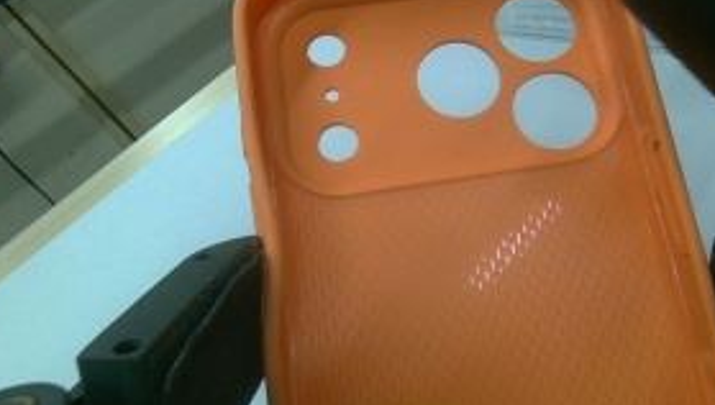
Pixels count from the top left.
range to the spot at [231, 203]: 31 centimetres
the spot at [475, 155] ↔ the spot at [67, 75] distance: 144 centimetres
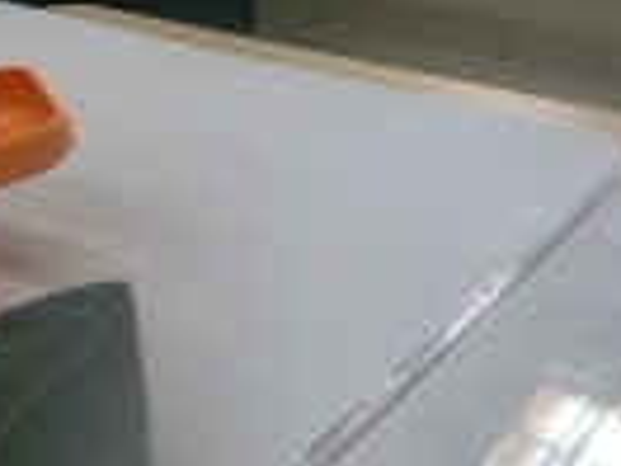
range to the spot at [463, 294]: 34 centimetres
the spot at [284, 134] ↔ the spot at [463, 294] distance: 17 centimetres
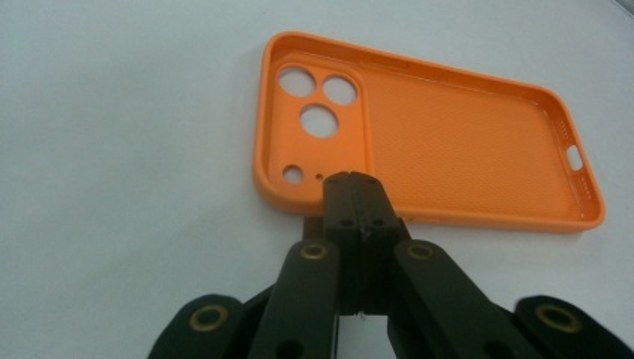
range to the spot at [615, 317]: 14 centimetres
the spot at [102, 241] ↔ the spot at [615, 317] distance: 20 centimetres
